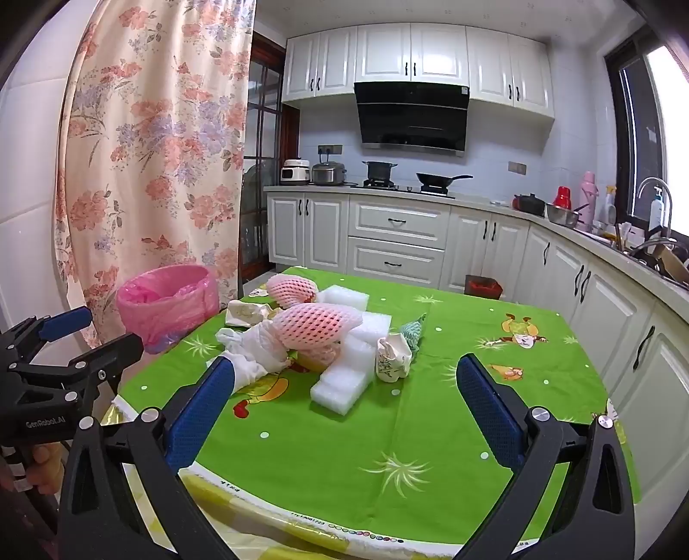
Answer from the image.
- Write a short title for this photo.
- Packing scraps on a kitchen table
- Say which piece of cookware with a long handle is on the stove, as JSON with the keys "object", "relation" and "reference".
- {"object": "frying pan", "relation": "on", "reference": "stove"}
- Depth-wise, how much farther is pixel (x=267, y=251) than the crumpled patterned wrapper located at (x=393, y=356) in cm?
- 222.9cm
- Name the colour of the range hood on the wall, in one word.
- Black
